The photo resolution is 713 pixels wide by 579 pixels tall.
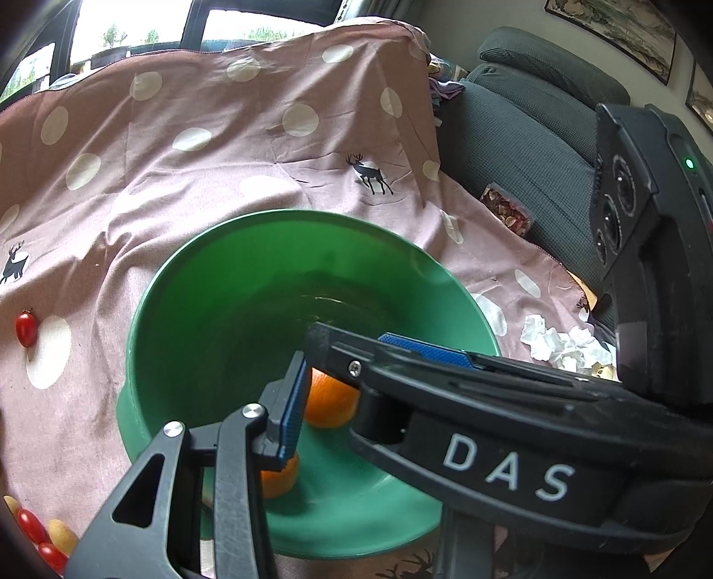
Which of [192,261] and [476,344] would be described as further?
[476,344]

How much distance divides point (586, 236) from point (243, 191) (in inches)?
25.42

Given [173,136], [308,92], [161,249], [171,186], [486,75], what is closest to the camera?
[161,249]

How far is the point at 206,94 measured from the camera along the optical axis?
339 millimetres

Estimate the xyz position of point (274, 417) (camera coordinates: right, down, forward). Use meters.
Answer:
(-0.025, 0.038, 0.074)

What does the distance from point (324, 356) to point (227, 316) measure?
11.4 cm

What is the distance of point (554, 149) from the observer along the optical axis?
1.563 feet

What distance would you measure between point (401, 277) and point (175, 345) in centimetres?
16.5

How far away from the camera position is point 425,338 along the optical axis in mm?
206

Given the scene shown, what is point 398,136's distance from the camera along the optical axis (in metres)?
0.461

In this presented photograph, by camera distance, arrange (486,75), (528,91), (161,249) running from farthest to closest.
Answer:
(486,75) > (528,91) > (161,249)

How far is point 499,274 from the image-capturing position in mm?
408

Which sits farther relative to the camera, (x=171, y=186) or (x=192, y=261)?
(x=171, y=186)

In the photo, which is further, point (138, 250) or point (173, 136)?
point (173, 136)

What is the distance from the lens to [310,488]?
0.131 m

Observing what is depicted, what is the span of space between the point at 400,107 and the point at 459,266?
13.86 inches

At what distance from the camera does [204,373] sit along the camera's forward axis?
15.0 cm

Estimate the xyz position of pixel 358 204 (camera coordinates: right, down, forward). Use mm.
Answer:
(1, -120, 364)

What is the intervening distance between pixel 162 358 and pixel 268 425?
0.085 meters

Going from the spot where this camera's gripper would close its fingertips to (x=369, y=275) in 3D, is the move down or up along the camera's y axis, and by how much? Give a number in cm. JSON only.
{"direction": "up", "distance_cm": 4.8}

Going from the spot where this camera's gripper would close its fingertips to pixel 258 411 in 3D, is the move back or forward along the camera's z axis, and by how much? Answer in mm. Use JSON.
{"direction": "back", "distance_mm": 57}

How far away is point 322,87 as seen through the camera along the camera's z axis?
0.408 metres

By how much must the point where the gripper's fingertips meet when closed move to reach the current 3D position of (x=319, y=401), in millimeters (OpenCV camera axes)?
(-20, 23, 5)

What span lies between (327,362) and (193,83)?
549 mm

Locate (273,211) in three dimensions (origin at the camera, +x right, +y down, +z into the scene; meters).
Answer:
(-0.058, -0.055, 0.177)

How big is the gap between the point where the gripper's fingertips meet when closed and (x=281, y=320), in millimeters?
94

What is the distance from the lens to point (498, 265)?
43.1 centimetres
